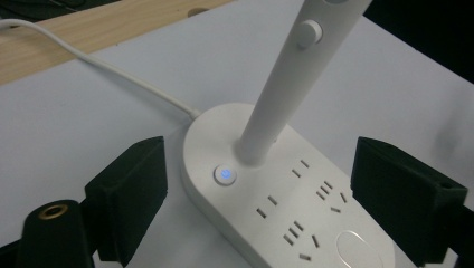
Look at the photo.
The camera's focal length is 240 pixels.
The round button located at (x=224, y=173) is roughly 1.6 centimetres across.
The camera sees the round button located at (x=224, y=173) at a depth of 17.0 centimetres.
